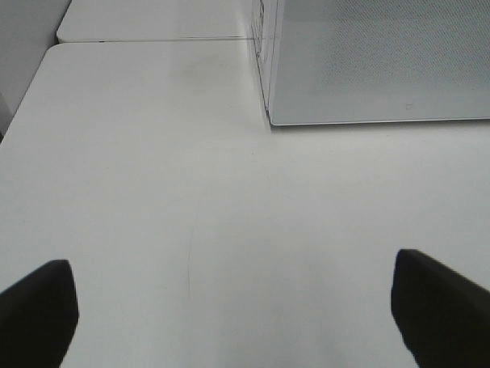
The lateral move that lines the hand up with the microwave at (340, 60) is 13 centimeters to the right.
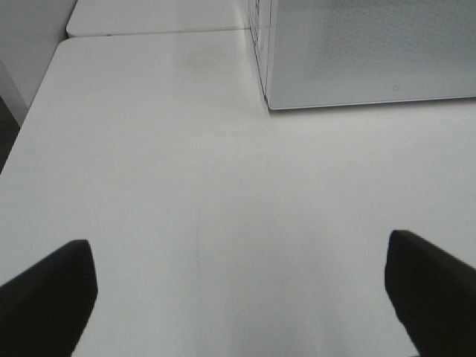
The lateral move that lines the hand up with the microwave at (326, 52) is 12 centimeters to the right.
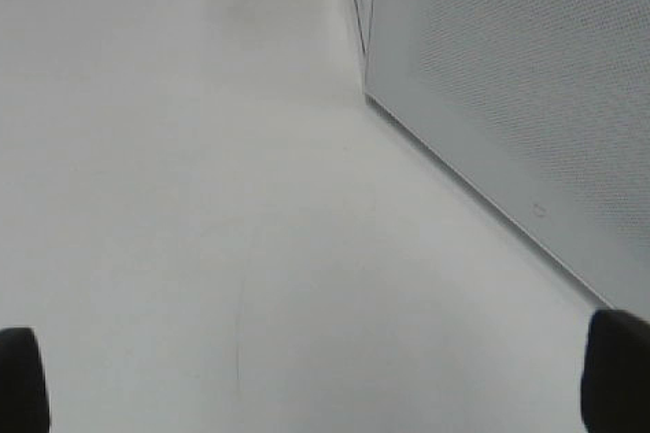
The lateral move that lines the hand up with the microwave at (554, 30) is 13 centimeters to the right.
